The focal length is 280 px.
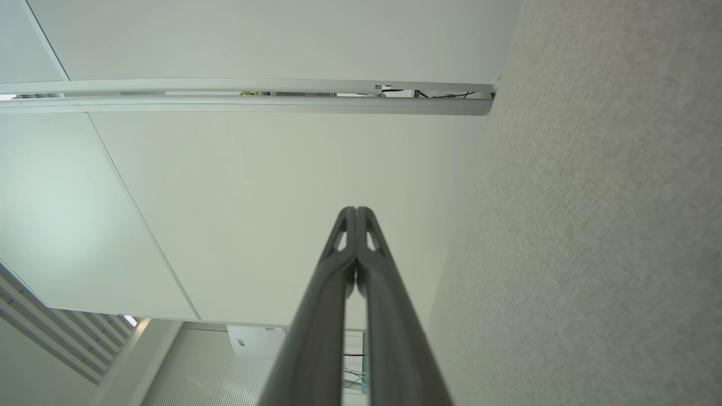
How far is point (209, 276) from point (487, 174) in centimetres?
111.3

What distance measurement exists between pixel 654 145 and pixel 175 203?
3.489 ft

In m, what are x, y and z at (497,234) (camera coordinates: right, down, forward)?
(0.151, 0.039, 0.298)

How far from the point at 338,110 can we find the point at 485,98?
0.34 metres

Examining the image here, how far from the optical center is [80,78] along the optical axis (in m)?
0.68

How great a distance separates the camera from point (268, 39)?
0.60 m

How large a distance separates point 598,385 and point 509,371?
0.384 feet

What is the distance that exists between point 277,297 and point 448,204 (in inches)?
30.75

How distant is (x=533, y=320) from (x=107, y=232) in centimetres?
135.0

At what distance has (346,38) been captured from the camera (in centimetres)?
57.9

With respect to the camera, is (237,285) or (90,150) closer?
(90,150)

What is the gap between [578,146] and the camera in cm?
18.1

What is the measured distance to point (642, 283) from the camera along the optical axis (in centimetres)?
13.2

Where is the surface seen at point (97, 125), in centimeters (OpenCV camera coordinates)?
(-72.3, -20.2, 74.7)

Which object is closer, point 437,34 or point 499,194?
point 499,194

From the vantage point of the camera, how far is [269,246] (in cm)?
95.7

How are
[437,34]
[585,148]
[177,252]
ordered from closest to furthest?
1. [585,148]
2. [437,34]
3. [177,252]

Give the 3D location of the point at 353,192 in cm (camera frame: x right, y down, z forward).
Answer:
(-1.3, -1.9, 79.5)

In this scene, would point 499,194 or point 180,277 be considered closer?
point 499,194

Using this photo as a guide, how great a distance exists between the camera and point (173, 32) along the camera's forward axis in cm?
60.6

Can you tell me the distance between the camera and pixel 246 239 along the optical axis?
37.34 inches

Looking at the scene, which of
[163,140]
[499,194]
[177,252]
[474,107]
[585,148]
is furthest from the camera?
[177,252]

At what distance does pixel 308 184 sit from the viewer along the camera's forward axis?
31.39 inches
